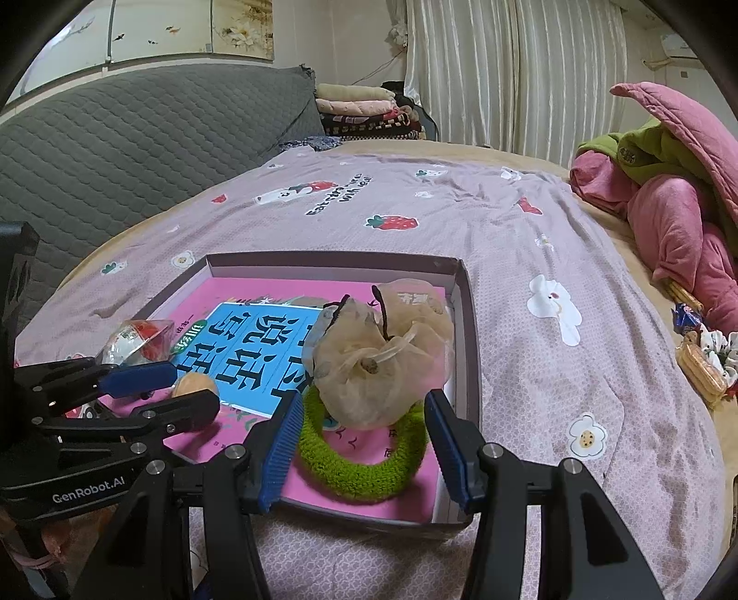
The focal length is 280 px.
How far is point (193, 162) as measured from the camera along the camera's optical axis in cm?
73.5

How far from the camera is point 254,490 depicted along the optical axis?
6.3 cm

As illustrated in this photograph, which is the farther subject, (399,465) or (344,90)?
(344,90)

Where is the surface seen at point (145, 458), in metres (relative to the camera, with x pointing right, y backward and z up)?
(-0.079, -0.069, -0.048)

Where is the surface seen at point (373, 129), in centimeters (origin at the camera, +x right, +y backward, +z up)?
(4.5, -152.2, 124.5)

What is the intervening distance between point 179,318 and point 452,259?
0.285 meters

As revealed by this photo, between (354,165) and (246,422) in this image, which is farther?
(354,165)

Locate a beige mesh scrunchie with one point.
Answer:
(383,356)

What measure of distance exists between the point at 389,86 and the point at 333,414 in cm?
278.9

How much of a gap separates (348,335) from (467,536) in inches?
4.61

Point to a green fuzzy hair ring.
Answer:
(355, 462)

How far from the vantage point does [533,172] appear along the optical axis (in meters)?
0.660

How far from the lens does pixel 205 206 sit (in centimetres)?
55.8

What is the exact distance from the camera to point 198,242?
383 millimetres

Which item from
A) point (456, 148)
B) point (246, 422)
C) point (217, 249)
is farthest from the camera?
point (456, 148)

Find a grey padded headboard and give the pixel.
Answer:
(116, 152)

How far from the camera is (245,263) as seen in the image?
0.305m

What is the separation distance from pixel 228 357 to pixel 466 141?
275.6 cm

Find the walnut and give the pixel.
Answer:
(194,386)

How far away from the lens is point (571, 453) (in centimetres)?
13.2

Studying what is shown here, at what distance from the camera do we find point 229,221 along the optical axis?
1.459ft
